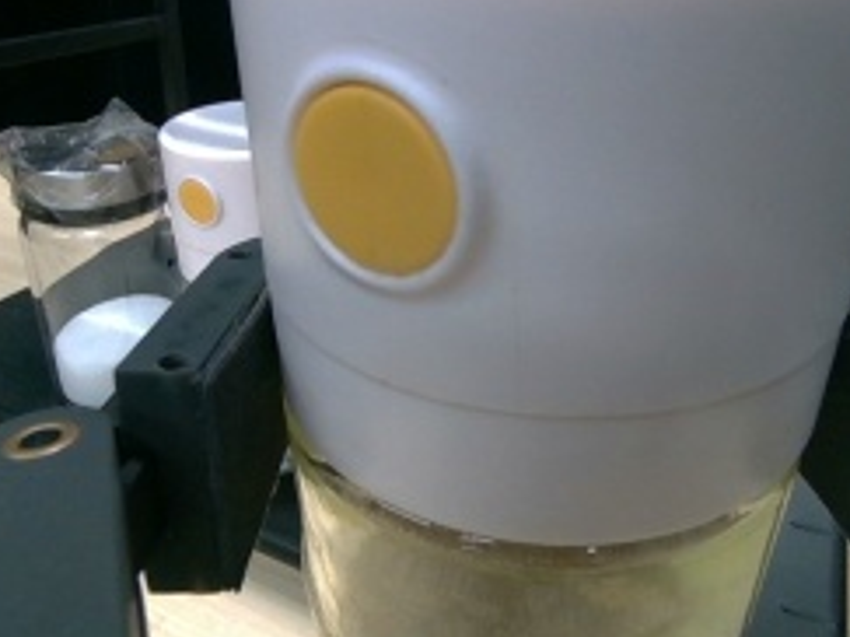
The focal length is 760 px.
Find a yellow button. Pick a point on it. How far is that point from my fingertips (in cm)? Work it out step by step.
Where the fingertips would meet: at (520, 275), depth ~ 11.2 cm
Yellow button: at (407, 232), depth ~ 4.4 cm
Ahead = object depth - fingertip depth = 4.4 - 11.2 = -6.8 cm
Right of the fingertips ~ -1.2 cm
Down from the fingertips ~ -0.6 cm
Distance = sqrt(ahead**2 + right**2 + down**2) = sqrt((-6.8)**2 + (-1.2)**2 + (-0.6)**2) = 6.9 cm
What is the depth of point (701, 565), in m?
0.061
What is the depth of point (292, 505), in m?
0.270
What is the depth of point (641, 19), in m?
0.037
